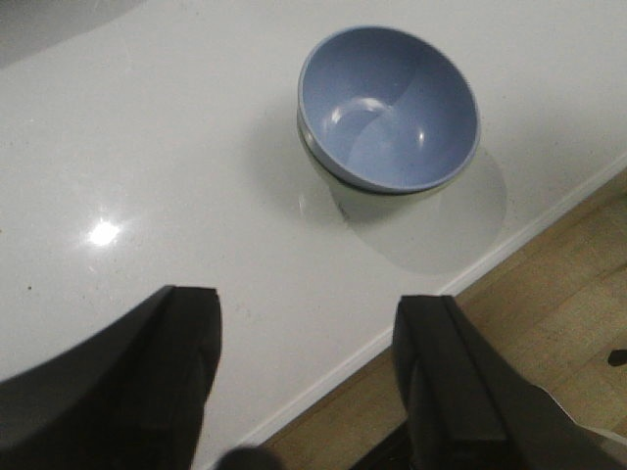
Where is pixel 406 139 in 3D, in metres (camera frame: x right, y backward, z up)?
(0.074, -0.385, 0.059)

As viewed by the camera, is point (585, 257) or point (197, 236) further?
point (585, 257)

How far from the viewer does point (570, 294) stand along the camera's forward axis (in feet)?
3.77

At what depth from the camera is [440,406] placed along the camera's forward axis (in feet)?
0.26

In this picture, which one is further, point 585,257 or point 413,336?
point 585,257

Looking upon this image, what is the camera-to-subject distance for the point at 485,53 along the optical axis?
0.45m

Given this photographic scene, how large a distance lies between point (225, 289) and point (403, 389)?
0.854 feet

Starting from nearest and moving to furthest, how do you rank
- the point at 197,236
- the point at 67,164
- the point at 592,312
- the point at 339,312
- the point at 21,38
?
the point at 339,312 < the point at 197,236 < the point at 67,164 < the point at 21,38 < the point at 592,312

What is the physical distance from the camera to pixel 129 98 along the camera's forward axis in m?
0.42

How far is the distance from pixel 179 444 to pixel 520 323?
1170 millimetres

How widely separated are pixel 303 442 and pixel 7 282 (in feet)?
2.66

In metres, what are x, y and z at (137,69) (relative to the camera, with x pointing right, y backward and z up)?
(-0.159, -0.437, 0.130)

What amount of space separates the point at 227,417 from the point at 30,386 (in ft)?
0.87

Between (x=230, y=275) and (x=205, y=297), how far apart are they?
0.25 metres

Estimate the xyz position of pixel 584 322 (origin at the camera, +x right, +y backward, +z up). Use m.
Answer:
(0.624, -1.121, -0.253)

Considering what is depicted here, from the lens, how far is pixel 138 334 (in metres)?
0.09

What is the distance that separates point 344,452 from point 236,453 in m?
1.01

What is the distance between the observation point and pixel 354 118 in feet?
1.26

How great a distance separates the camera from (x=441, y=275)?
358 mm

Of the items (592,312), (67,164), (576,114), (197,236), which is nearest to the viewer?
(197,236)

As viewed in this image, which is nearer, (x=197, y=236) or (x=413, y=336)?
(x=413, y=336)

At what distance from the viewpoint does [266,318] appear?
34.2 centimetres

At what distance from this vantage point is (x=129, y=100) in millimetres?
422
